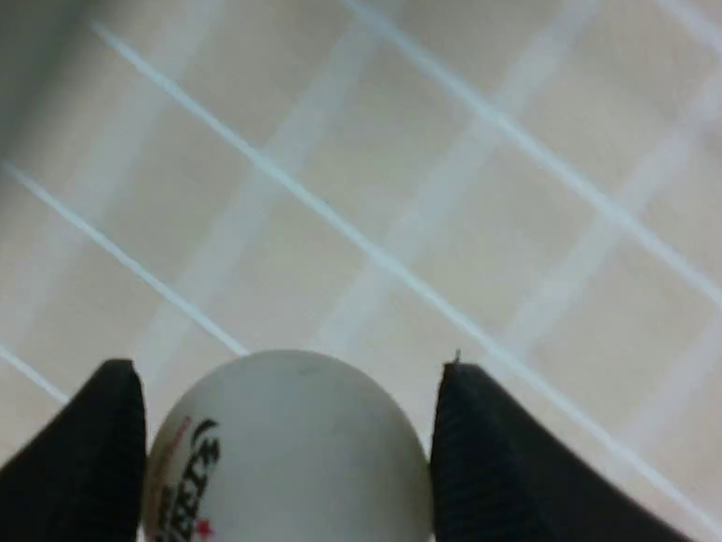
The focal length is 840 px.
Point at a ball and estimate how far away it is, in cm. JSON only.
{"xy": [288, 459], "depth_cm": 9.6}
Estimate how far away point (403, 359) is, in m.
0.24
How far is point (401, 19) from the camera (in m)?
0.23
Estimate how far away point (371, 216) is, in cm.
24.1
